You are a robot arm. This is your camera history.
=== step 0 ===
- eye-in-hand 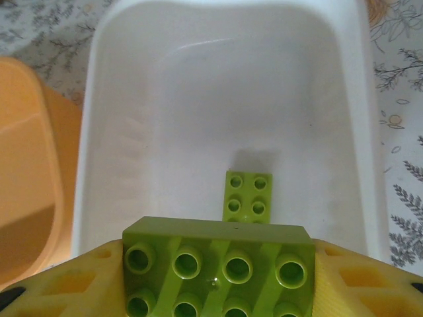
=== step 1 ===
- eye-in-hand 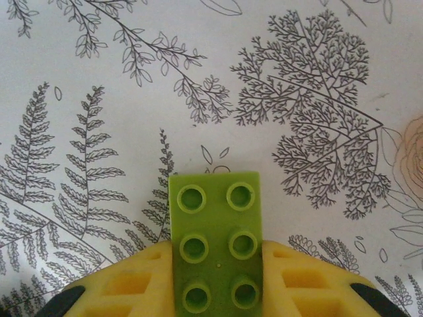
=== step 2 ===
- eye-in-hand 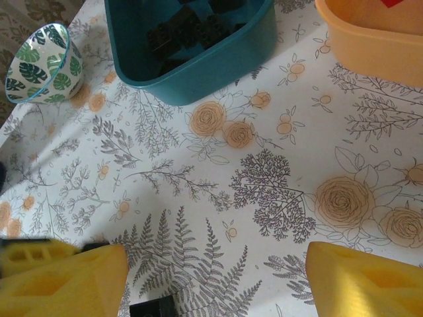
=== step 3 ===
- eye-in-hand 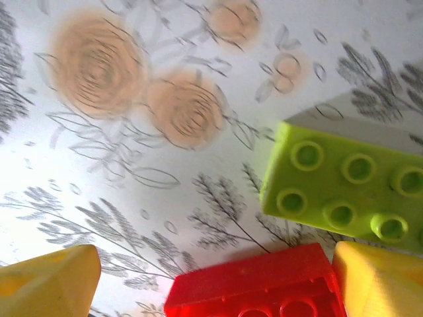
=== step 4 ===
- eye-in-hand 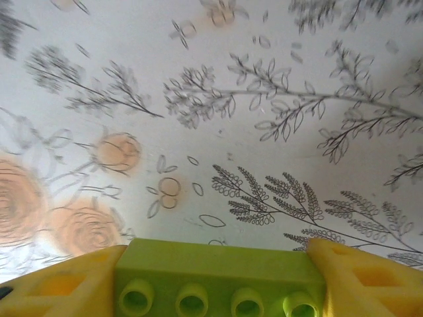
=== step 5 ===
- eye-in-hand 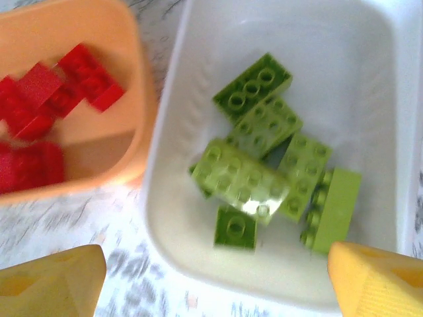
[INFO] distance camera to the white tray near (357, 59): 23 cm
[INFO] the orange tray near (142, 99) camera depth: 18 cm
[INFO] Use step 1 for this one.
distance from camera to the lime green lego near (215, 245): 9 cm
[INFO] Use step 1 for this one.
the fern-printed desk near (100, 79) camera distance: 10 cm
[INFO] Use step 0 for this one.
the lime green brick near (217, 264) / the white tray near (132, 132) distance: 15 cm
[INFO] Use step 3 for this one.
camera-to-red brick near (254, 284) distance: 10 cm
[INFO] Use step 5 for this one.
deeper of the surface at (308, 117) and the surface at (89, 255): The surface at (308, 117)
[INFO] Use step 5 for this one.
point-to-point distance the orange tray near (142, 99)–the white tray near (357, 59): 19 cm
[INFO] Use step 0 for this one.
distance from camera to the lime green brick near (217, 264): 8 cm
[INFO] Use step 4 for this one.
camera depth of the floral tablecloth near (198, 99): 10 cm
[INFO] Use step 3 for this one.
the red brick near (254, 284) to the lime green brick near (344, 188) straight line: 5 cm
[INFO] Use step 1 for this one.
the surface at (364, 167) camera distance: 10 cm
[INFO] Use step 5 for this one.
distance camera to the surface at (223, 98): 22 cm
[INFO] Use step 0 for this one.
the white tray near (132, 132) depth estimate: 20 cm
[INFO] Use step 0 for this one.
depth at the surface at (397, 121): 18 cm
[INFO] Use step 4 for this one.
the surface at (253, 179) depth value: 11 cm
